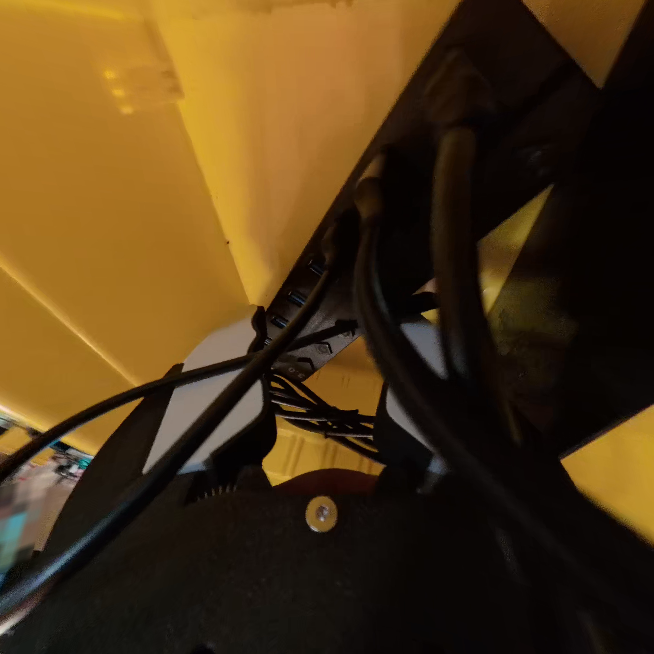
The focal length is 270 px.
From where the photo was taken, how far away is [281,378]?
0.151 meters

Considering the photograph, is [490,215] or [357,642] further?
[490,215]

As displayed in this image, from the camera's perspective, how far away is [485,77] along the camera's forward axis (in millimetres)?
63

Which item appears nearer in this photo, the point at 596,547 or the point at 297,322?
the point at 596,547

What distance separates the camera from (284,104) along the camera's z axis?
0.303 feet

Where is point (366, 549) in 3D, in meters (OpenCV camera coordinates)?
(0.007, 0.037, 0.046)

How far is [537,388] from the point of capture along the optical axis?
9.0 centimetres

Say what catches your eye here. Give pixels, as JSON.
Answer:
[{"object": "long black USB hub", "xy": [318, 318]}]

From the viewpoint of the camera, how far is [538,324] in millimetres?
93

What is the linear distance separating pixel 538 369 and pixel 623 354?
0.027 metres

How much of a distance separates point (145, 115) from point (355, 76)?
0.071 meters

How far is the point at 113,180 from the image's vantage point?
0.091 metres

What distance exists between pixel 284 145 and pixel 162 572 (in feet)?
0.397

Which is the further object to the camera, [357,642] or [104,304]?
[104,304]

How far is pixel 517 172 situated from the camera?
74mm

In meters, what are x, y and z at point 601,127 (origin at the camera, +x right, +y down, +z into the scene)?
(0.070, -0.051, 0.070)

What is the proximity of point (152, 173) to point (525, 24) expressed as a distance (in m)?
0.115

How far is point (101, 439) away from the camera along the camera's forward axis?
0.095 m
